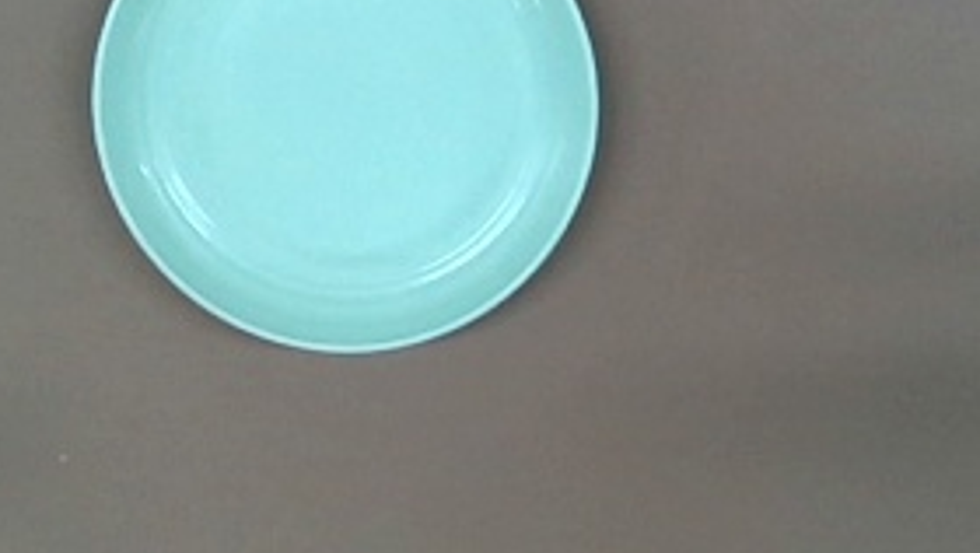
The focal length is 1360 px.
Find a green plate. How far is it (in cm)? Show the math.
Pixel: (344, 99)
Endpoints: (92, 103), (600, 103)
Apparent size = 600 - 92 = 508 px
Real size ≈ 20.0 cm
Depth = focal length · real size / apparent size = 1360 · 20.0 / 508 = 53.5 cm
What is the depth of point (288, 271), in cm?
56.1
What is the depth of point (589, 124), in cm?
53.0
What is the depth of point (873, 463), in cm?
58.5
